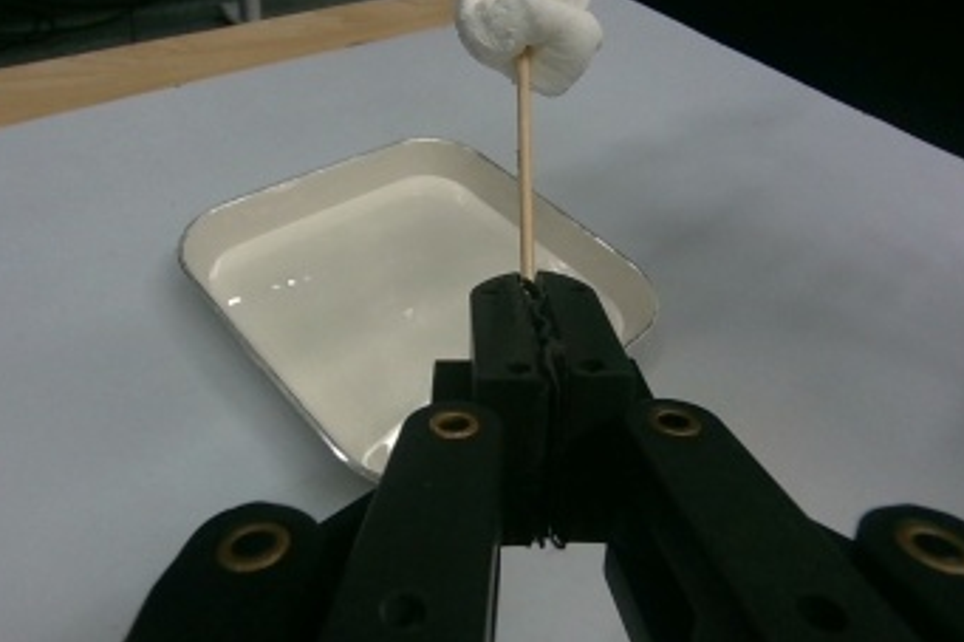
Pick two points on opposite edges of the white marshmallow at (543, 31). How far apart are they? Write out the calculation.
Real size ≈ 2.4 cm
Edges: (459, 31), (600, 31)
Size in pixels = 600 − 459 = 141 px
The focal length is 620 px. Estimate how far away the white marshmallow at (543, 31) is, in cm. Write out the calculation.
Distance = focal length × real size / size in pixels = 620 × 2.4 / 141 = 10.6 cm
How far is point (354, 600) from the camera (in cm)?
4.9
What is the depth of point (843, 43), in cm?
79.6
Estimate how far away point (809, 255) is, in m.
0.321
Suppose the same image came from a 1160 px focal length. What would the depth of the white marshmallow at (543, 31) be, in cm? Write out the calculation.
Distance = focal length × real size / size in pixels = 1160 × 2.4 / 141 = 19.7 cm
